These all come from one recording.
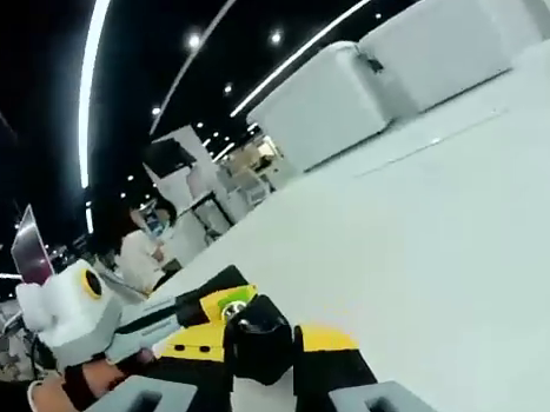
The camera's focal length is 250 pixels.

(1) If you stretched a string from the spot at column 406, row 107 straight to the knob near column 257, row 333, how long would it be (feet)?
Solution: 2.5 ft.
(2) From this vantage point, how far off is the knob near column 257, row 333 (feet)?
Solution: 0.3 ft.
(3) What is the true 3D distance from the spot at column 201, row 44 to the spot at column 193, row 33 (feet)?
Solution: 0.7 ft.
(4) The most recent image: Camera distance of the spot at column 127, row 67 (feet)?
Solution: 8.0 ft.
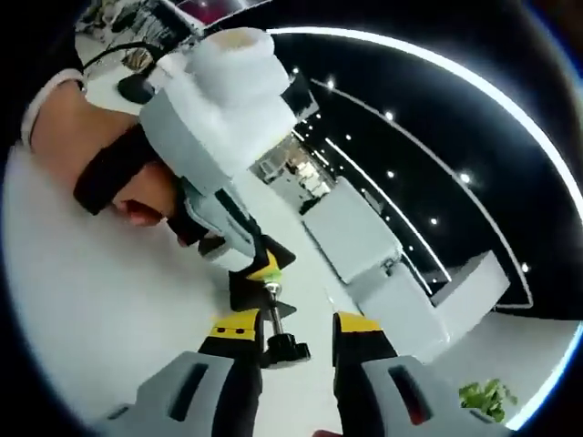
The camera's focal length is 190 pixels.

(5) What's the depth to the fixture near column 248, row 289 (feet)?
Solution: 0.5 ft.
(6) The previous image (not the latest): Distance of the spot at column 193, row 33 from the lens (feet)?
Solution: 8.5 ft.
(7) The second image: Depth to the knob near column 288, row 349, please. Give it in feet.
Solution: 0.3 ft.
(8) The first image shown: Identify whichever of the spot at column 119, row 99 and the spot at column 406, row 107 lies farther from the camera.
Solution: The spot at column 119, row 99.
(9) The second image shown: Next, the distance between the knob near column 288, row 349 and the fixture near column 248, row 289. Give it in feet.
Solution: 0.2 ft.
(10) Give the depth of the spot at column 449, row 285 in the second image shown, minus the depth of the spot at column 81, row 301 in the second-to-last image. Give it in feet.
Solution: 7.0 ft.
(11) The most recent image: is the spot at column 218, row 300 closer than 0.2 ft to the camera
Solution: No.
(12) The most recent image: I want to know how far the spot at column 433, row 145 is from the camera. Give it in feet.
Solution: 7.7 ft.
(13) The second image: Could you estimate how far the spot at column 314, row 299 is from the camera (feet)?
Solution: 1.2 ft.
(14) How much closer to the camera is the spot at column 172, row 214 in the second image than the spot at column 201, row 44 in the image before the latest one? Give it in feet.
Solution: 8.7 ft.
